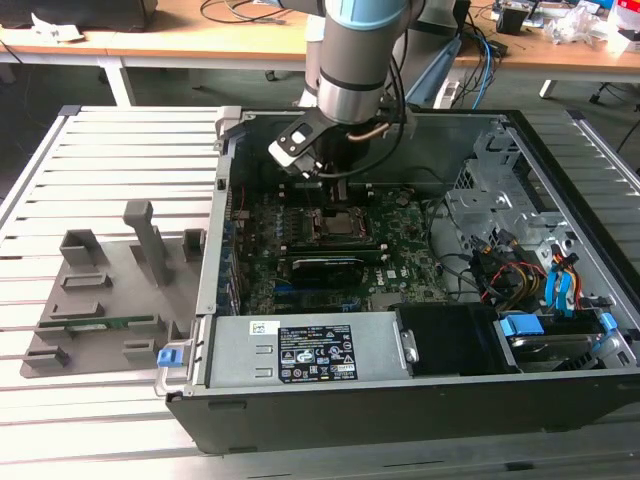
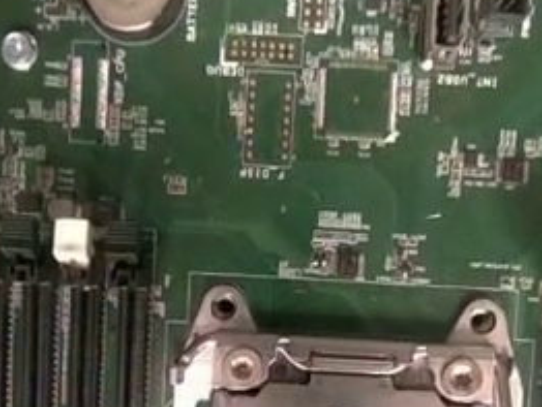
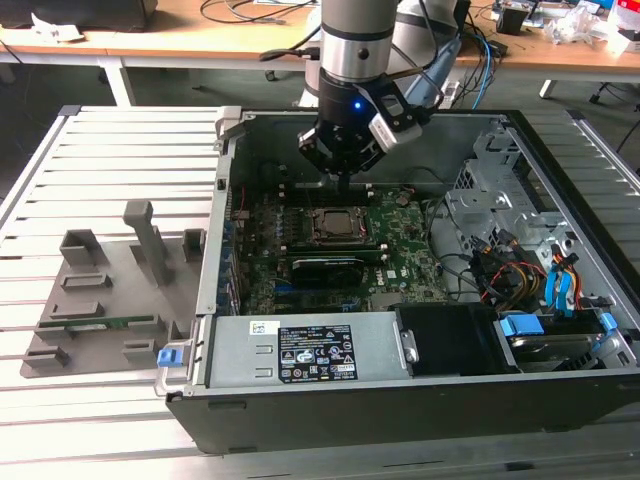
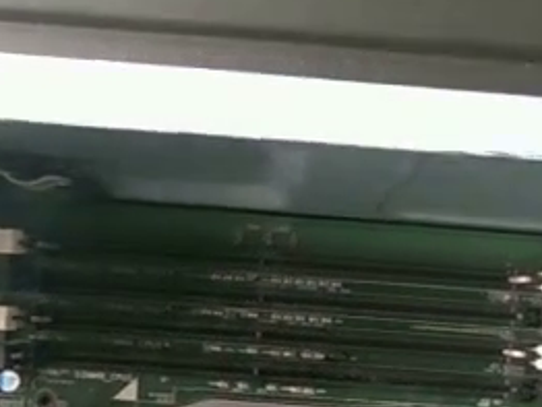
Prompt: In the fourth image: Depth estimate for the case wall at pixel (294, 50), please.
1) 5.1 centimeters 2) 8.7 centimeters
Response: 2

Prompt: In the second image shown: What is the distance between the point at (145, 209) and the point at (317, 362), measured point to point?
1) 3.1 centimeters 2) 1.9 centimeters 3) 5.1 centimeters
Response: 3

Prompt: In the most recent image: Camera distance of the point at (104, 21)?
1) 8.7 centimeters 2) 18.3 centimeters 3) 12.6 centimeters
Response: 1

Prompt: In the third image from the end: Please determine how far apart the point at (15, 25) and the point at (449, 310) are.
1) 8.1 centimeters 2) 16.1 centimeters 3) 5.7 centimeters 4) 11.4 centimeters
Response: 4

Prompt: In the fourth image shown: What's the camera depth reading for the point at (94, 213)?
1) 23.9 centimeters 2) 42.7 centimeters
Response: 1

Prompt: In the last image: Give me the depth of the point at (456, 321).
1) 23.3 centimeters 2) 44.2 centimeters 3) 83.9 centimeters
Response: 1

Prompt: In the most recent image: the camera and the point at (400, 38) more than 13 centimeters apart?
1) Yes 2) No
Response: 2

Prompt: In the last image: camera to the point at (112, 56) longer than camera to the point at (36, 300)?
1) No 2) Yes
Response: 1

